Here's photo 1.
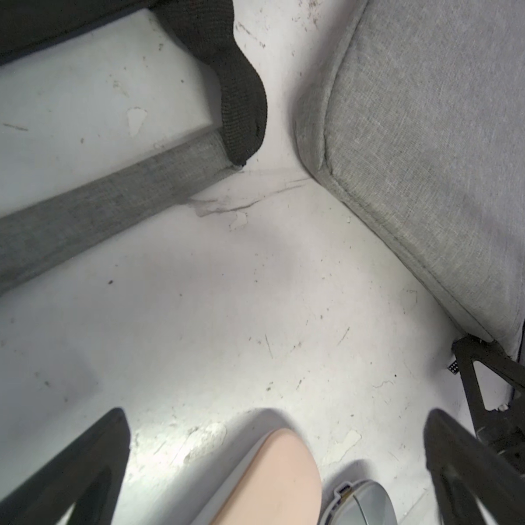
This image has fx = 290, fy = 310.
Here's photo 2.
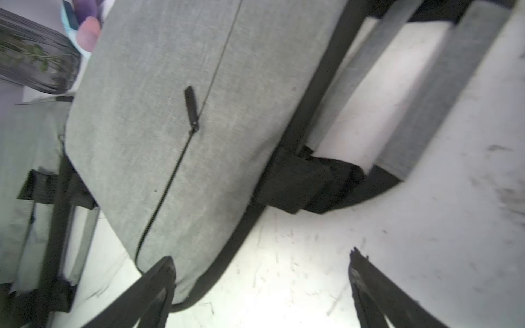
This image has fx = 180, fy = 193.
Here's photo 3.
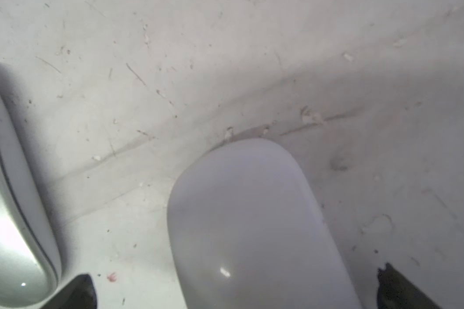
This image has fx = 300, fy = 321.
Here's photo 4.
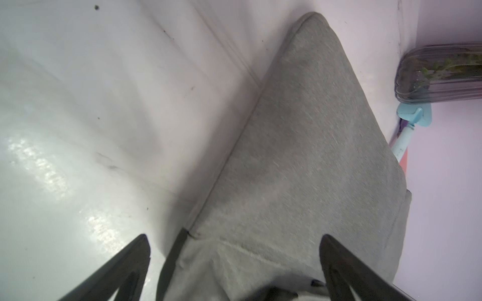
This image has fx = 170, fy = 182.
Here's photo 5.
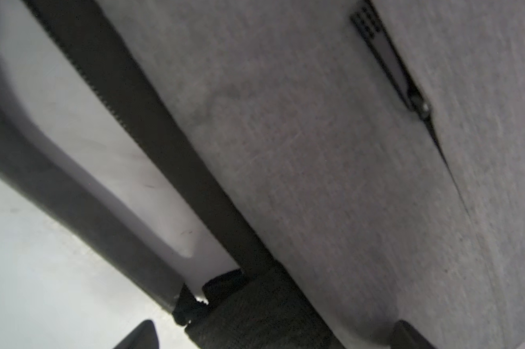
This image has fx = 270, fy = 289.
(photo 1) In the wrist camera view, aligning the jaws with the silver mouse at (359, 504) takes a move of 4.4 cm right and 10.8 cm down.
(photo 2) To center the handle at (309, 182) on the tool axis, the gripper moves 2.9 cm right and 2.9 cm up.
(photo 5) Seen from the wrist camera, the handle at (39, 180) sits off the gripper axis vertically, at 4.4 cm up.
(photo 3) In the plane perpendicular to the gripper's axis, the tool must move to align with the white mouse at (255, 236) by 0.6 cm right and 1.9 cm up.
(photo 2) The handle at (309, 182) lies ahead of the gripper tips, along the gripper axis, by 3.0 cm.
